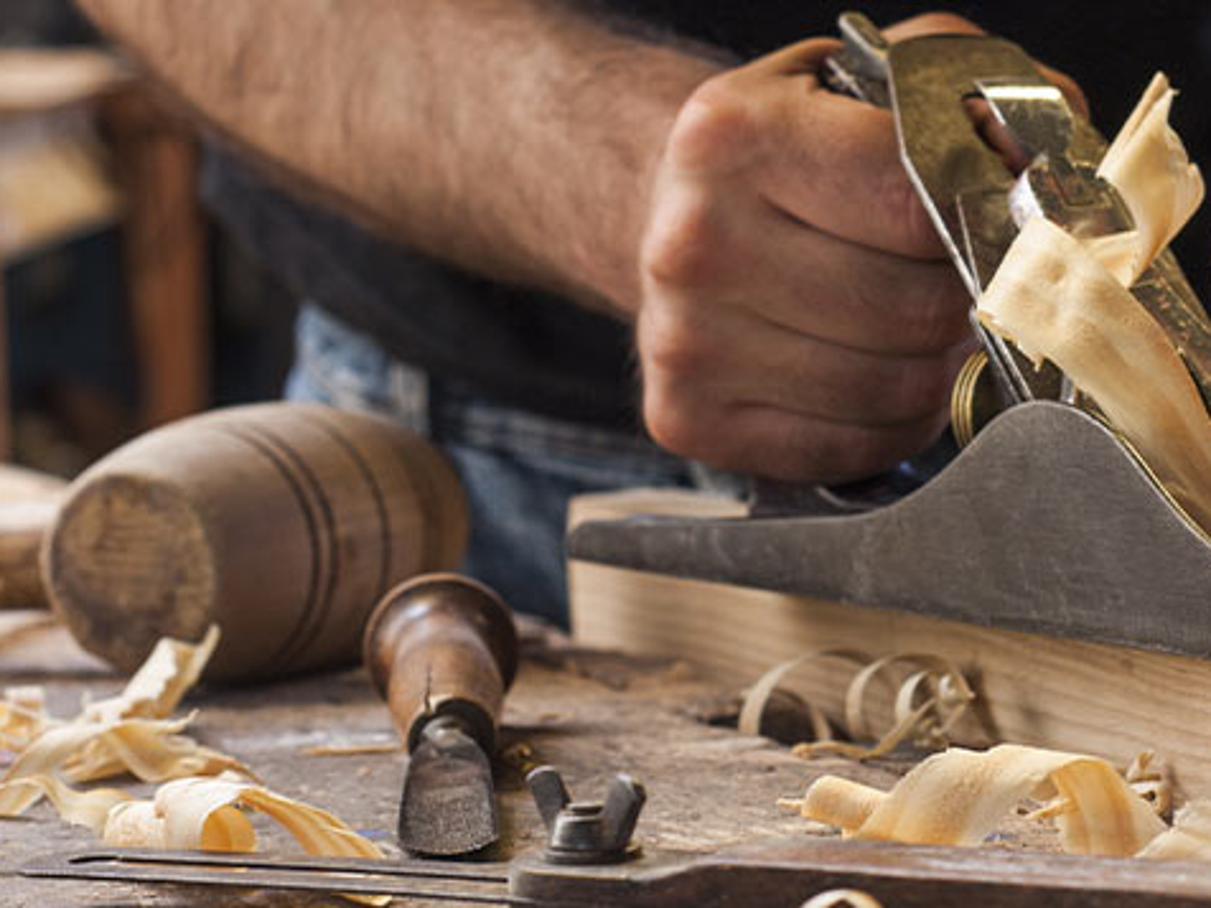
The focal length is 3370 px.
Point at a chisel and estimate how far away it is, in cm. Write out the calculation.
Position in the image: (443, 705)
Edge pixels: (438, 573), (451, 855)
Size in pixels = sqrt((451 - 438)^2 + (855 - 573)^2) = 282 px
Physical size: about 8.4 cm
Depth = focal length * physical size / size in pixels = 3370 * 8.4 / 282 = 100.4 cm
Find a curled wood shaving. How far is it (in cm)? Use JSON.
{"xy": [1039, 774], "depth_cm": 87.0}
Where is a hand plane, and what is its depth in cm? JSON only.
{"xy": [1072, 474], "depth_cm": 97.2}
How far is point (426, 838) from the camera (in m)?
0.888
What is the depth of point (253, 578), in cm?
113.3
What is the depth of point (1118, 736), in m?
0.986
